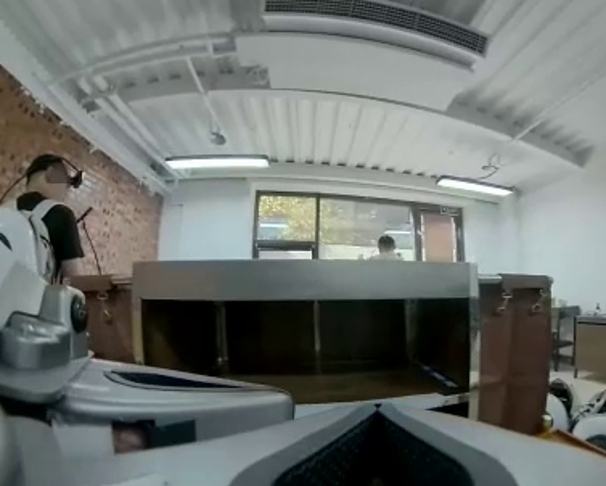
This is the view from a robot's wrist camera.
Tell me how far it is between the spot at pixel (270, 78) and the spot at pixel (584, 308).
a) 12.7 meters
b) 7.3 meters
c) 2.4 meters
d) 4.2 meters
d) 4.2 meters

Is the spot at pixel (569, 250) nearer to the camera than the spot at pixel (584, 308), or the other way round?
a) the spot at pixel (584, 308)
b) the spot at pixel (569, 250)
a) the spot at pixel (584, 308)

Can you tell if the spot at pixel (163, 288) is closer to the camera than the spot at pixel (415, 142)?
a) Yes
b) No
a) Yes

Of the two, the spot at pixel (545, 332) and the spot at pixel (270, 78), which is closest to the camera?
a) the spot at pixel (545, 332)
b) the spot at pixel (270, 78)
a) the spot at pixel (545, 332)

Determine whether the spot at pixel (426, 391) is located at a distance greater than 0.3 meters from the camera.
a) No
b) Yes
b) Yes

distance from the spot at pixel (426, 391) to the spot at pixel (545, 332)?
a) 0.7 meters
b) 0.4 meters
b) 0.4 meters

